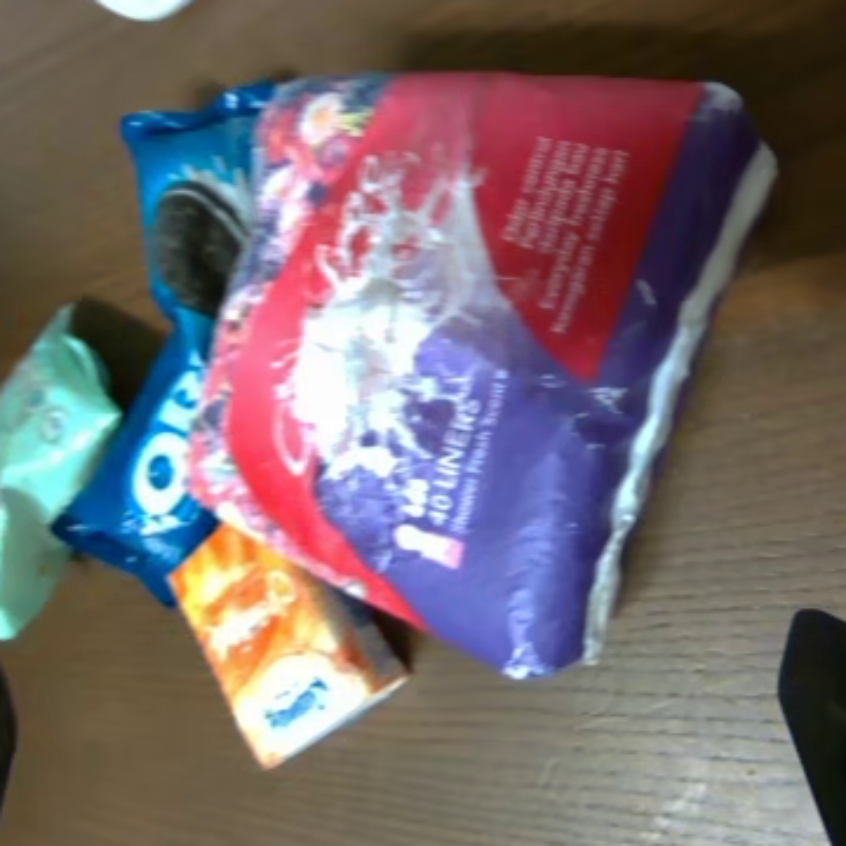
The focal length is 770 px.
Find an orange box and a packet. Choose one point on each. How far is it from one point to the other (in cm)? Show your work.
Orange box: at (301, 659), depth: about 22.4 cm
Packet: at (506, 215), depth: about 15.8 cm
Gap in the image plane: about 12.3 cm
Depth gap = 22.4 - 15.8 = 6.6 cm
Total distance = sqrt(gap in the image plane^2 + depth gap^2) = sqrt(12.3^2 + 6.6^2) = 14.0 cm
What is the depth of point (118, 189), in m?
0.32
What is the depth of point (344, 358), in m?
0.17
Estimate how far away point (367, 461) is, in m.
0.17
